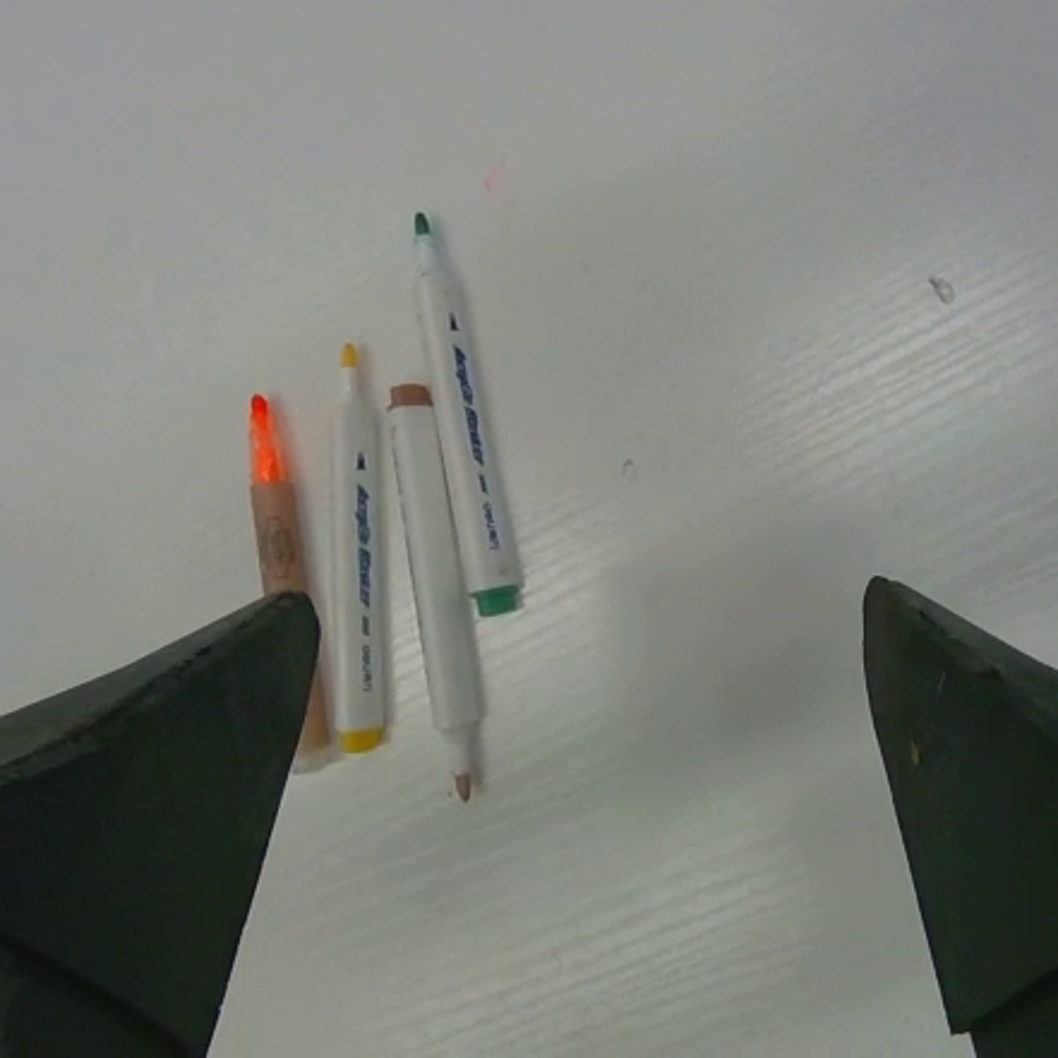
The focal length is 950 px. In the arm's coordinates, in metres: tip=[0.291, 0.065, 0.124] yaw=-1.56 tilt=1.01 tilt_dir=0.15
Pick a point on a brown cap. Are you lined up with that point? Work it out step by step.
Brown cap: at (404, 397)
Going straight down, the gripper lands at: (685, 606)
Gap right in the image ≈ -0.075 m
Gap up in the image ≈ 0.058 m
Image right, in the arm's axes = (cos(yaw), sin(yaw)) = (cos(-1.56), sin(-1.56)) = (0.011, -1.000)
Image up, in the arm's axes = (-sin(yaw), cos(yaw)) = (1.000, 0.011)
Move = gap right · image right + gap up · image up = -0.075 · (0.011, -1.000) + 0.058 · (1.000, 0.011) = (0.057, 0.076) m
Target = tip + move = (0.291, 0.065) + (0.057, 0.076) = (0.348, 0.141) m
Distance to move = √(0.057² + 0.076²) = 0.095 m
Lined up (within 0.02 m)? 0.095 ≥ 0.02, so no
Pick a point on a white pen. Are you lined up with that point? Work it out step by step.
White pen: at (447, 627)
Going straight down, the gripper lands at: (685, 606)
Gap right in the image ≈ -0.064 m
Gap up in the image ≈ -0.005 m
Image right, in the arm's axes = (cos(yaw), sin(yaw)) = (cos(-1.56), sin(-1.56)) = (0.011, -1.000)
Image up, in the arm's axes = (-sin(yaw), cos(yaw)) = (1.000, 0.011)
Move = gap right · image right + gap up · image up = -0.064 · (0.011, -1.000) + (-0.005) · (1.000, 0.011) = (-0.006, 0.064) m
Target = tip + move = (0.291, 0.065) + (-0.006, 0.064) = (0.285, 0.129) m
Distance to move = √((-0.006)² + 0.064²) = 0.064 m
Lined up (within 0.02 m)? 0.064 ≥ 0.02, so no
